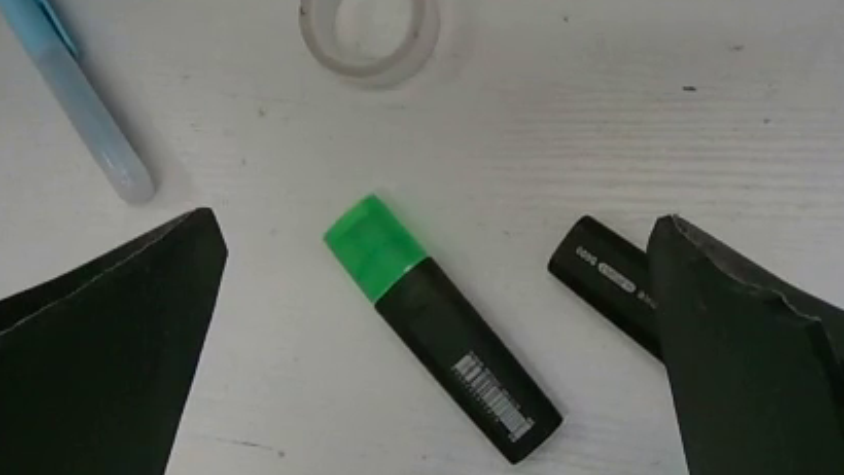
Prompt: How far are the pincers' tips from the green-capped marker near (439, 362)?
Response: I estimate 14.0cm.

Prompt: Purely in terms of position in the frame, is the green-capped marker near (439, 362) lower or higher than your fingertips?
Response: The green-capped marker near (439, 362) is lower in the frame.

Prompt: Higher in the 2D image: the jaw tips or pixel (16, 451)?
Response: The jaw tips are higher in the 2D image.

